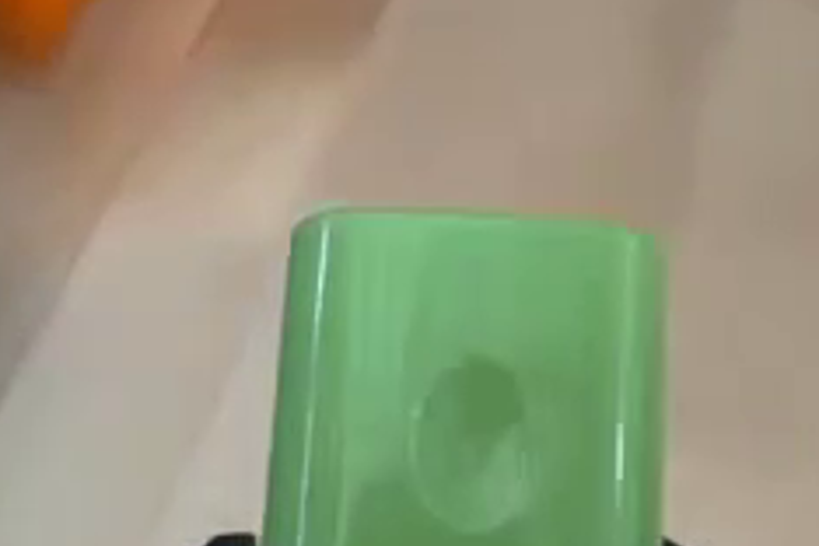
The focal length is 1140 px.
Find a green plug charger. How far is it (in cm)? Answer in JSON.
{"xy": [467, 467], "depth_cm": 8.7}
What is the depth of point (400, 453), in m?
0.09
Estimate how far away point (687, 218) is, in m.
0.29
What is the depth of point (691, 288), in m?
0.28
